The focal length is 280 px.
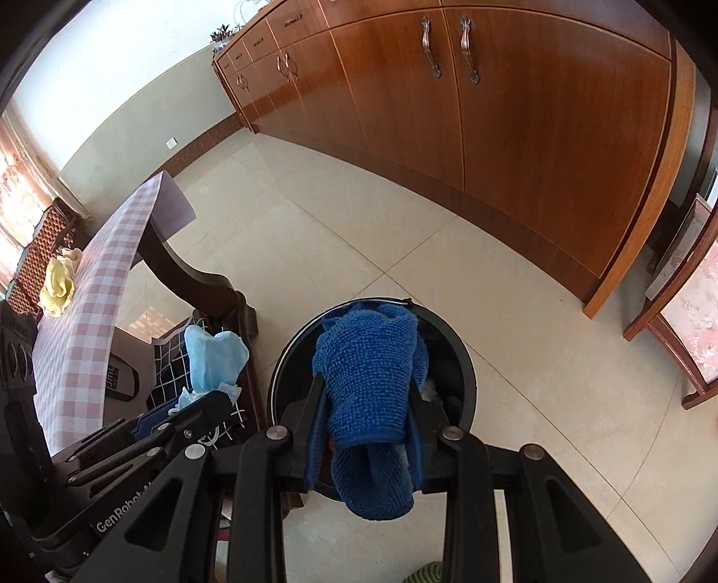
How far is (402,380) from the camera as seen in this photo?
9.3cm

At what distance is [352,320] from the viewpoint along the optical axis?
11.1 centimetres

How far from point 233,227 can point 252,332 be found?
58.3 centimetres

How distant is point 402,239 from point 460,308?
257mm

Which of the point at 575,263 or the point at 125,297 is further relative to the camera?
the point at 125,297

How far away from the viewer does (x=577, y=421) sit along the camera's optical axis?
1.242 feet

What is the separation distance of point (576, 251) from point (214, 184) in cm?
174.7

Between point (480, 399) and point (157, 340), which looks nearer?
point (480, 399)

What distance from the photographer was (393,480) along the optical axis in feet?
0.29

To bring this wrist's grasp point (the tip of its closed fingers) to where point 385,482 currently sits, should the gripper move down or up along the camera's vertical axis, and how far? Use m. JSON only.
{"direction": "down", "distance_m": 0.029}

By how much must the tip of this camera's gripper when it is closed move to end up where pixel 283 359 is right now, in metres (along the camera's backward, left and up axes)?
(-0.206, 0.100, -0.028)

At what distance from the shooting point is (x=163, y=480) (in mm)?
49

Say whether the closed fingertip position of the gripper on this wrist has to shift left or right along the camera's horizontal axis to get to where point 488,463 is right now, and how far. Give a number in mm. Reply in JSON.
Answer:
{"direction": "right", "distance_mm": 33}

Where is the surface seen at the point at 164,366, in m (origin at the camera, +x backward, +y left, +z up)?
(-0.545, 0.489, -0.142)

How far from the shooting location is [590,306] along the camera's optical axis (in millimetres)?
447

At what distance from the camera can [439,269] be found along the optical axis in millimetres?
637

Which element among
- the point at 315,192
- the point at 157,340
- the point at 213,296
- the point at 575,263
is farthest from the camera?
the point at 315,192

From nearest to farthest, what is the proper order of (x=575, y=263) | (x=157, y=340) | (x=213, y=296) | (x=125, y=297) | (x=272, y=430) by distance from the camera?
(x=272, y=430) < (x=575, y=263) < (x=213, y=296) < (x=157, y=340) < (x=125, y=297)

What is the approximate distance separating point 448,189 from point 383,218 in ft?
0.69

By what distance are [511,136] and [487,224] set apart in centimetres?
27.7

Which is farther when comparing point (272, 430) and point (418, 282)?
point (418, 282)

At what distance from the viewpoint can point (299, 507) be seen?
16.85 inches

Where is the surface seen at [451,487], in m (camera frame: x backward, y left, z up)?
(-0.059, -0.024, -0.047)

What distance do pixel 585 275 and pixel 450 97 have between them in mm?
455

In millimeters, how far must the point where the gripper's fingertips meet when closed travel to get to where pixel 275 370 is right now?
231

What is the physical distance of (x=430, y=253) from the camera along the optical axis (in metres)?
0.67

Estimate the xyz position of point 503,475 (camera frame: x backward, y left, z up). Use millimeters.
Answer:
(-60, -40, -47)
